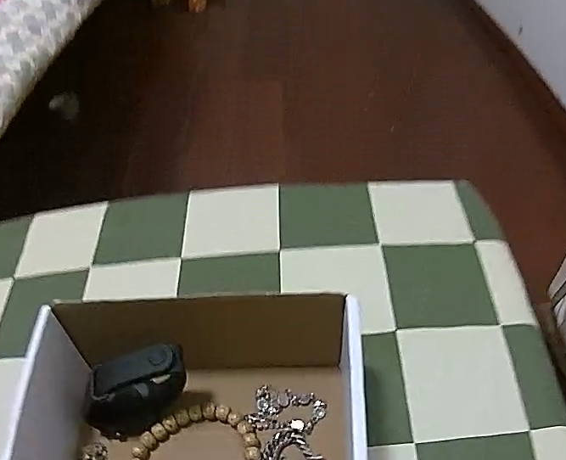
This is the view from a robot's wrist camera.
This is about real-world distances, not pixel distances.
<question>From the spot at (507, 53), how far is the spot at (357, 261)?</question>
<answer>1543 mm</answer>
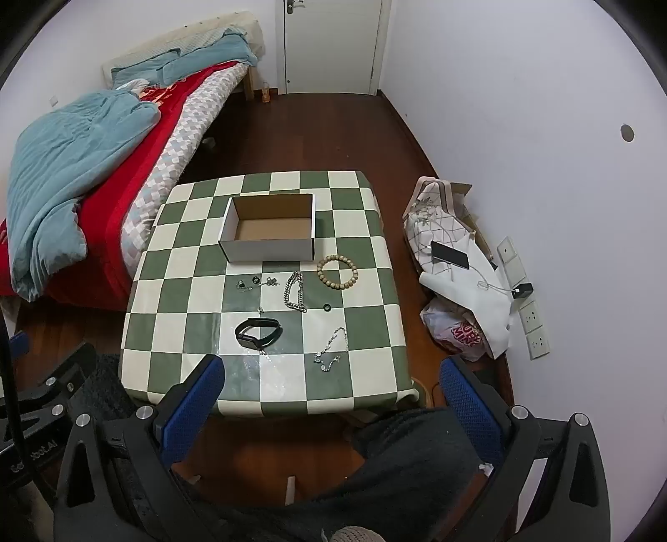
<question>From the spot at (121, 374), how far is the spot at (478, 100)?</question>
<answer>1489 mm</answer>
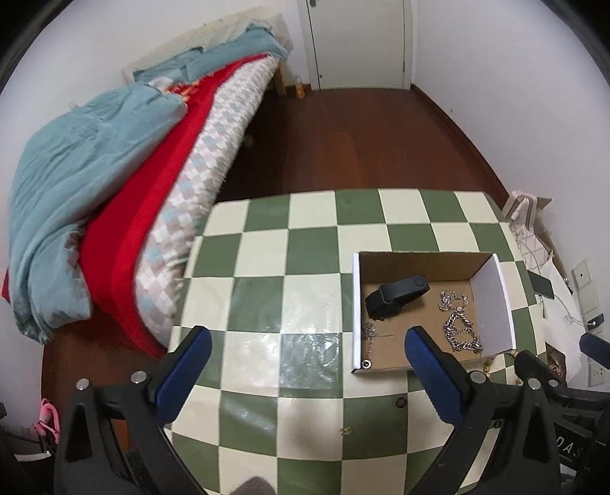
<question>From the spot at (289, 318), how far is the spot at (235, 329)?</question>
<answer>76 mm</answer>
